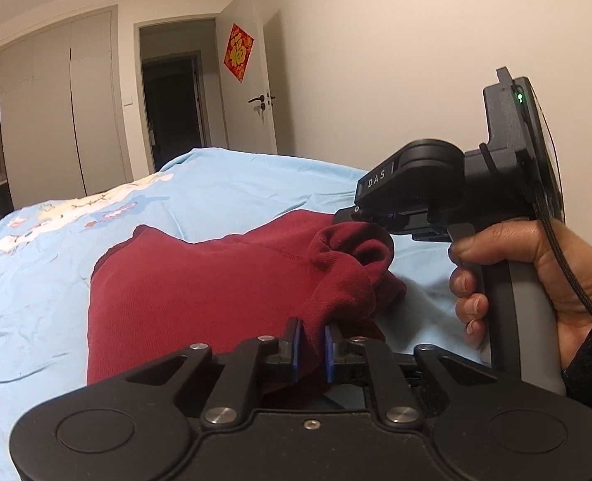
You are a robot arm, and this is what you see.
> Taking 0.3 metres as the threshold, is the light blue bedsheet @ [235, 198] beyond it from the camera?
yes
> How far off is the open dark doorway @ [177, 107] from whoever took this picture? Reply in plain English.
The open dark doorway @ [177, 107] sits about 3.81 metres away.
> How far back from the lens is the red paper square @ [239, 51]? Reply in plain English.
Close to 2.22 metres.
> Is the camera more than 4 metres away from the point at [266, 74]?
no
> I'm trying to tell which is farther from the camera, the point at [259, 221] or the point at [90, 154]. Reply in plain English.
The point at [90, 154] is the more distant one.
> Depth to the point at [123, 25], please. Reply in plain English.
Approximately 2.03 metres.
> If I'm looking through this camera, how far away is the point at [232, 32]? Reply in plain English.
Maybe 2.24 metres.
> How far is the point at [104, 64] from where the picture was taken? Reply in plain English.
Looks like 2.07 metres.
